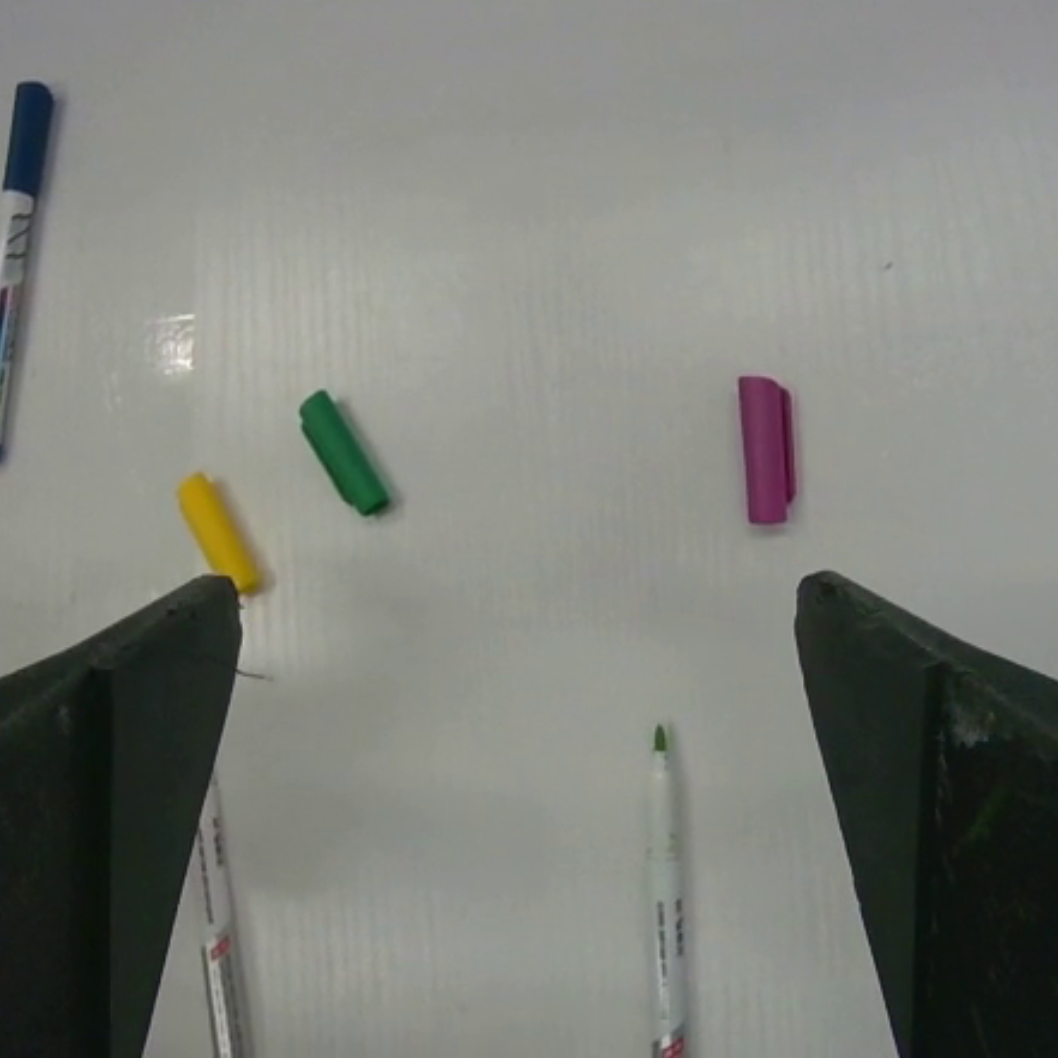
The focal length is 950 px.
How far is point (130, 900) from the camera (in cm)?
10.8
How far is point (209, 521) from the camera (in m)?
0.305
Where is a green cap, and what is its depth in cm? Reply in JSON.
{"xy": [327, 433], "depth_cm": 29.7}
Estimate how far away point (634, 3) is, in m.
0.297
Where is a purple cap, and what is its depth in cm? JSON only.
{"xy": [764, 399], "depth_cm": 26.5}
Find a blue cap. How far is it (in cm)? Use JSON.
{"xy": [34, 99], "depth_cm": 34.3}
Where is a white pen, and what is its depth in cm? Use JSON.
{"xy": [663, 852], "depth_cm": 26.2}
